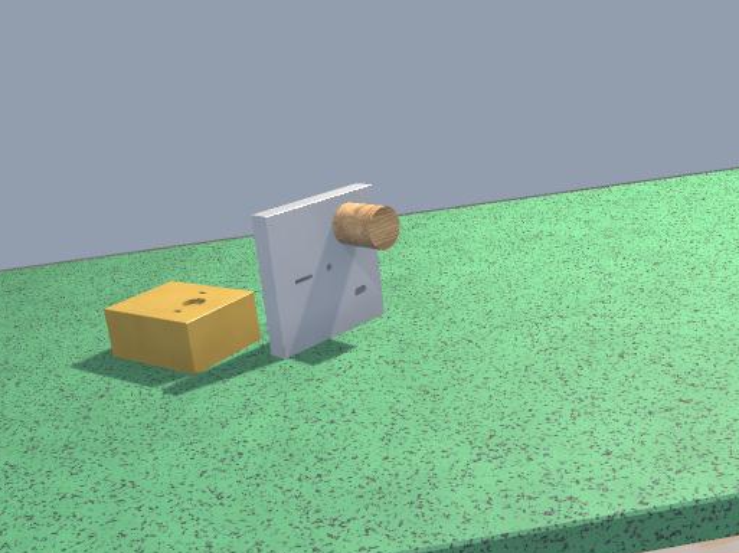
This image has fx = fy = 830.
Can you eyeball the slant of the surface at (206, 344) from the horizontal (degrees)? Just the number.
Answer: 90
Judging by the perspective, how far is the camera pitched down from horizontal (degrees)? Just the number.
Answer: 17
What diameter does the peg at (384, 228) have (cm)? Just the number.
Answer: 4
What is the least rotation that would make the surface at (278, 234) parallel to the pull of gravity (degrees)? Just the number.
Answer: 0
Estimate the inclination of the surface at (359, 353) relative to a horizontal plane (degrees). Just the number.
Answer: 0
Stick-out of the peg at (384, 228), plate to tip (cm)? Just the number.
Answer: 5
